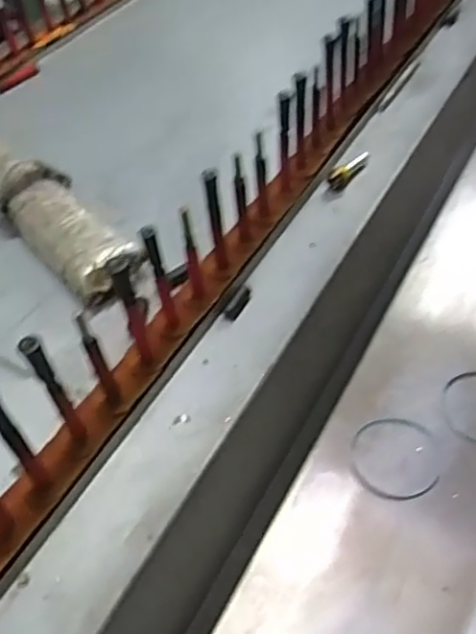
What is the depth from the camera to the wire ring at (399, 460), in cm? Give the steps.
Edge pixels: (349, 459), (438, 459)
Actual size across the view ~ 11.0 cm
Apparent size = 438 - 349 = 89 px
Focal length ~ 640 px
Depth = focal length * actual size / apparent size = 640 * 11.0 / 89 = 79.1 cm
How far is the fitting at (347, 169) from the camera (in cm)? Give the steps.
Edge pixels: (329, 189), (366, 151)
Actual size across the view ~ 7.3 cm
Apparent size = sqrt((366 - 329)**2 + (189 - 151)**2) = 53 px
Depth = focal length * actual size / apparent size = 640 * 7.3 / 53 = 88.2 cm
